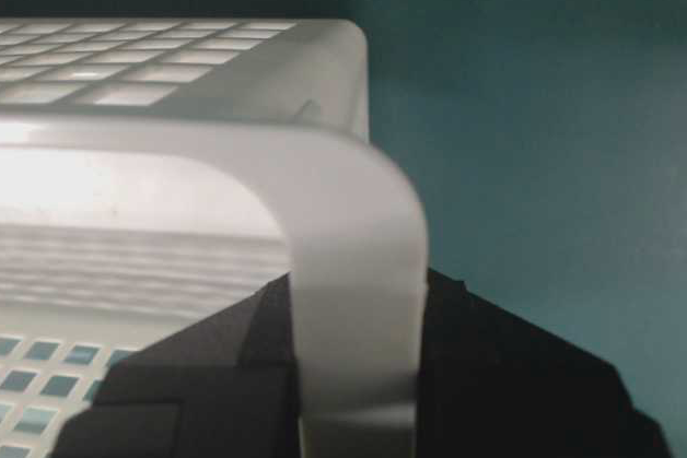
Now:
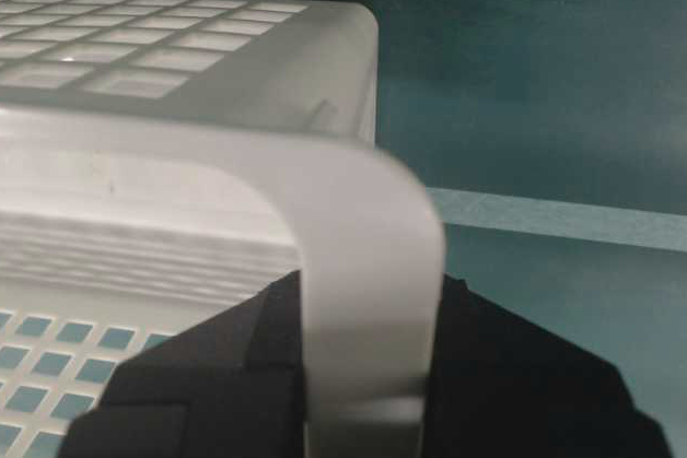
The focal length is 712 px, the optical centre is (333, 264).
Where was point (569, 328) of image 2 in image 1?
out of view
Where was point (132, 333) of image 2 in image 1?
out of view
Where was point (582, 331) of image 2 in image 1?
out of view
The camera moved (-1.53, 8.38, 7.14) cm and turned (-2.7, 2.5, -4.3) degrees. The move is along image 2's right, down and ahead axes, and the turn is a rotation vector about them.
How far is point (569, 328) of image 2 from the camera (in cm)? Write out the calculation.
In image 1: out of view, so can't triangulate
Estimated depth ≈ 22.9 cm
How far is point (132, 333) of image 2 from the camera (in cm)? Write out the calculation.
In image 1: out of view, so can't triangulate
Estimated depth ≈ 23.9 cm
